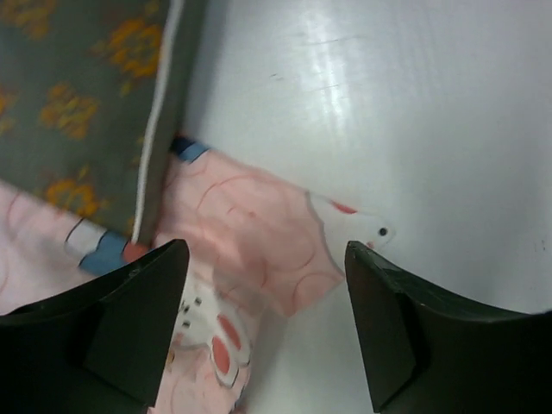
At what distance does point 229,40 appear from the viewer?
177 mm

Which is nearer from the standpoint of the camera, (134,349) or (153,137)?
(134,349)

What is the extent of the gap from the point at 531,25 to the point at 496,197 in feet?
0.239

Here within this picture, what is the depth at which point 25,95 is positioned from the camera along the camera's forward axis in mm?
159

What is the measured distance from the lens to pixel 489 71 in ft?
0.470

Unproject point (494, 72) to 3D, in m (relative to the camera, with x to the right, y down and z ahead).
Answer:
(0.096, -0.059, 0.143)

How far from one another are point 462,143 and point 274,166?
3.67 inches

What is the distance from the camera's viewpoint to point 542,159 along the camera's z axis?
0.467ft

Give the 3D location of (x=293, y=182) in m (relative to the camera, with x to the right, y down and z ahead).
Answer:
(0.010, -0.013, 0.182)

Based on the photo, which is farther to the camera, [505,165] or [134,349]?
[505,165]

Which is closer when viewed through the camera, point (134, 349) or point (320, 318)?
point (134, 349)

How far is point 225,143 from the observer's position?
0.189m

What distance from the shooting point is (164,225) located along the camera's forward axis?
19.3 centimetres

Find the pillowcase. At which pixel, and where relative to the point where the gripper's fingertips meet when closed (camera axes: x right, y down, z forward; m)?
(259, 234), offset (-0.004, -0.001, 0.038)

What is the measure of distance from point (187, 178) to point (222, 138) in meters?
0.030

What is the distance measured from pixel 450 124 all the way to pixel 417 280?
93 mm

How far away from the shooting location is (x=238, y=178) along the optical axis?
0.601ft

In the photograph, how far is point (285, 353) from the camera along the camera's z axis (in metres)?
0.204
